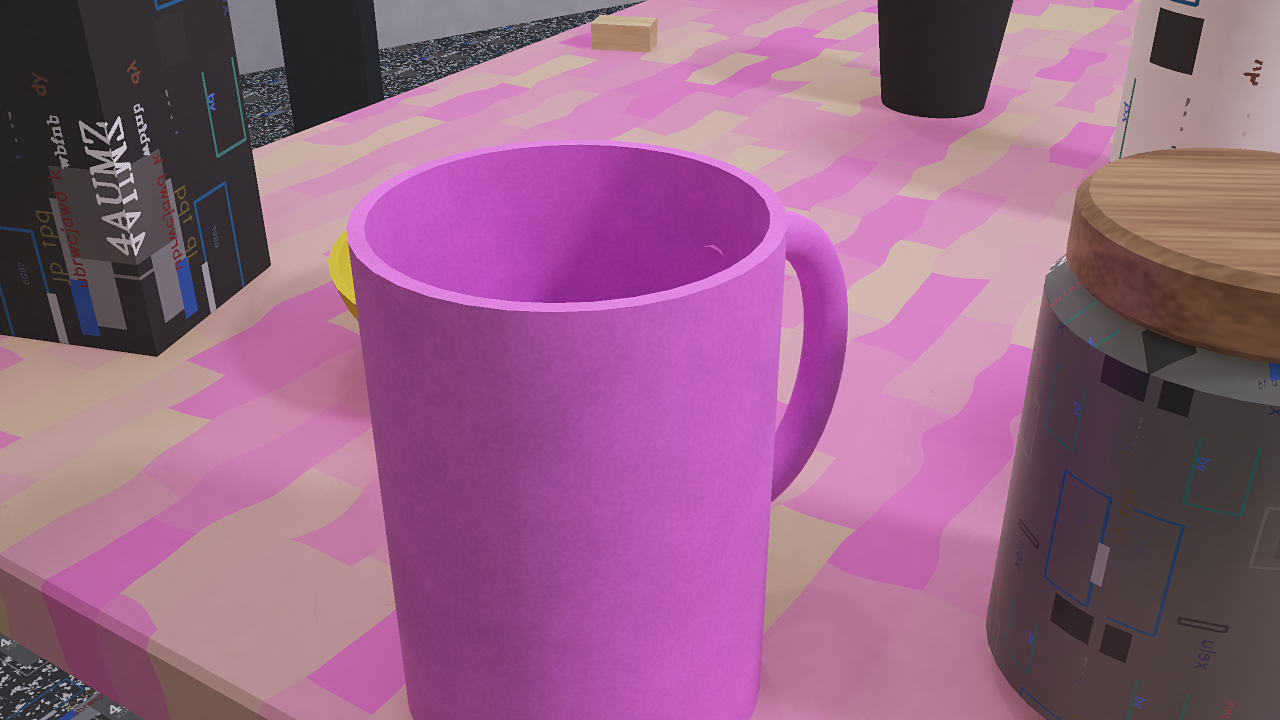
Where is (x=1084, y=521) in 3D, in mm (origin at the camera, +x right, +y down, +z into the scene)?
(81, 29, 225)

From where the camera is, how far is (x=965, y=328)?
0.407 metres

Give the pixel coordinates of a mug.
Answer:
(586, 422)

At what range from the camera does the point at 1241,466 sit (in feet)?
0.663

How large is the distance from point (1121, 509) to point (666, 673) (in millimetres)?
86

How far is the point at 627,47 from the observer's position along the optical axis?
2.302 feet

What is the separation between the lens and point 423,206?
0.783 feet

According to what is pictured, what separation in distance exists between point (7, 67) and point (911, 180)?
343mm

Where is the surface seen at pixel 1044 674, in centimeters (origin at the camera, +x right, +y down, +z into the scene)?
(8.0, 6.3, 24.5)

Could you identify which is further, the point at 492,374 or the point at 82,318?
the point at 82,318

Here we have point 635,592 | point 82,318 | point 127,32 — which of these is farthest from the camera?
point 82,318

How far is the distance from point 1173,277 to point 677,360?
0.267 feet

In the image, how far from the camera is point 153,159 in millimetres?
377

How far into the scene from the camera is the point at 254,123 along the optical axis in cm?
300.3

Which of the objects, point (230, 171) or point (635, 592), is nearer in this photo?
point (635, 592)

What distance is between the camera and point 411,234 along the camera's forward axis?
0.780 ft

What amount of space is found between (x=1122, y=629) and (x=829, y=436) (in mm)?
132

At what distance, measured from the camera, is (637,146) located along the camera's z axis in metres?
0.248
